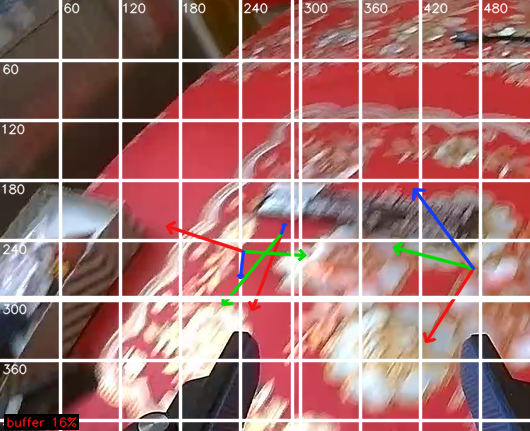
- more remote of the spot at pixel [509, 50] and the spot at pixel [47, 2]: spot at pixel [47, 2]
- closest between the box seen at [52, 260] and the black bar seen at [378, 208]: black bar
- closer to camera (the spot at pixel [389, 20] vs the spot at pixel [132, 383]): spot at pixel [132, 383]
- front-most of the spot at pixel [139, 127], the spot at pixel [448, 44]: spot at pixel [448, 44]
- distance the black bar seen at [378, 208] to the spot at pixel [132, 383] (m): 0.186
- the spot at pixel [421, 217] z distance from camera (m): 0.220
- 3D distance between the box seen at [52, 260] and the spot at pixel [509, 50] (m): 0.429
